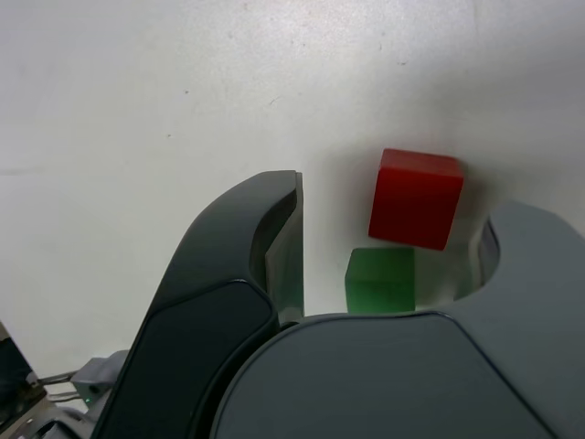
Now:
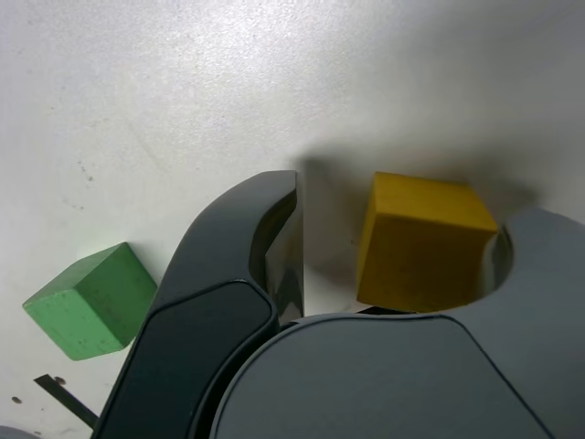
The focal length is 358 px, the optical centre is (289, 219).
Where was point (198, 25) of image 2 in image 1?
out of view
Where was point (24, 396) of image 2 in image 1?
hidden
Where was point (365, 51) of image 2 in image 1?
out of view
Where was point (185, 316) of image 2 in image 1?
on the gripper
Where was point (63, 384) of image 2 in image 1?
hidden
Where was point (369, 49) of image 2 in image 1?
out of view
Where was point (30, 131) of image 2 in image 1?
[408, 125]
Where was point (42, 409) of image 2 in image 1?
hidden
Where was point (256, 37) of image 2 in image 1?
out of view
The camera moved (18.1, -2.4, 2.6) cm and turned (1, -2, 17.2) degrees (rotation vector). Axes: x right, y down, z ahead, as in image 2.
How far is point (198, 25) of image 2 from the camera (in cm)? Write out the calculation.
Same point in image 1: out of view, so can't triangulate
Estimated depth ~ 13.7 cm
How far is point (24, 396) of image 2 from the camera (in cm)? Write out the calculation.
Same point in image 1: hidden, so can't triangulate
Estimated depth ~ 28.6 cm
